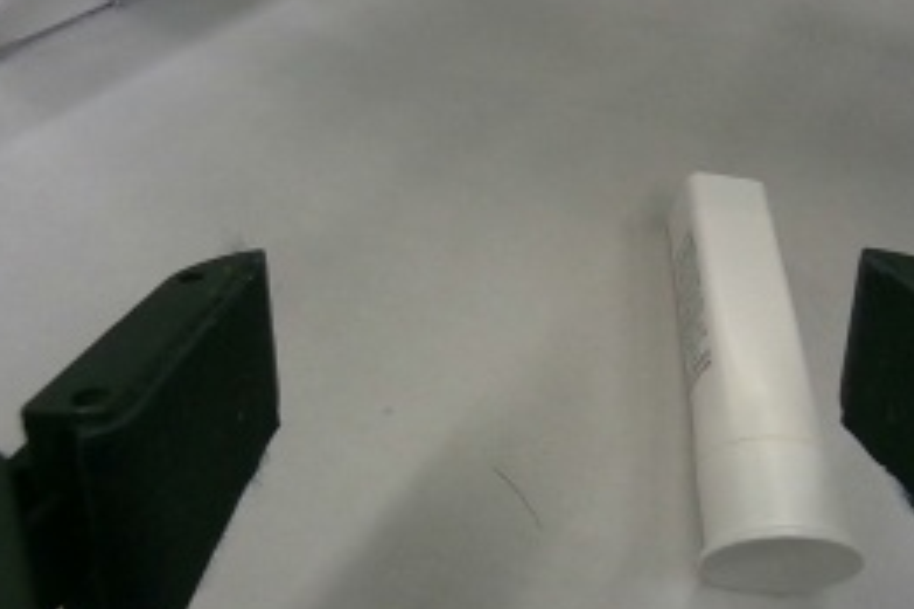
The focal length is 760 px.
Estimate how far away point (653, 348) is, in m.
0.171
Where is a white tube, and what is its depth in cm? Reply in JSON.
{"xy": [775, 540], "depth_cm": 12.2}
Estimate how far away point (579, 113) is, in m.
0.220
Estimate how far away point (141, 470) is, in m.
0.063
